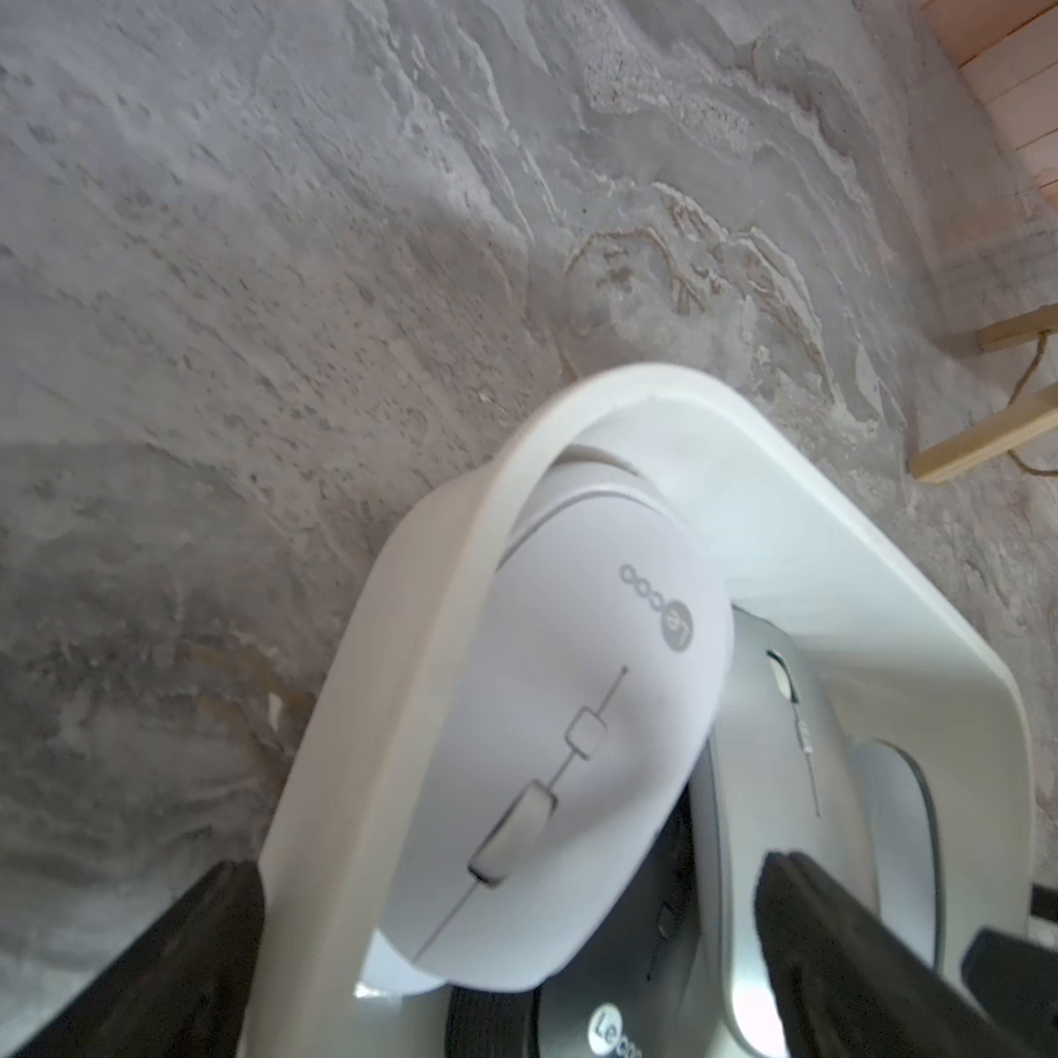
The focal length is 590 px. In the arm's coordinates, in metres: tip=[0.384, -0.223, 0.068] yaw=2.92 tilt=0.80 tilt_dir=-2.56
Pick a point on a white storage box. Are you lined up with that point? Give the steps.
White storage box: at (882, 641)
Going straight down, the gripper lands at: (379, 788)
Offset right in the picture ≈ 0.135 m
Offset up in the picture ≈ 0.028 m
Picture right, in the arm's axes = (cos(yaw), sin(yaw)) = (cos(2.92), sin(2.92)) = (-0.976, 0.220)
Picture up, in the arm's axes = (-sin(yaw), cos(yaw)) = (-0.220, -0.976)
Move = offset right * picture right + offset up * picture up = 0.135 * (-0.976, 0.220) + 0.028 * (-0.220, -0.976) = (-0.138, 0.002) m
Target = tip + move = (0.384, -0.223) + (-0.138, 0.002) = (0.246, -0.221) m
Length of the move = sqrt((-0.138)^2 + 0.002^2) = 0.138 m
Lined up (within 0.02 m)? 0.138 >= 0.02, so no
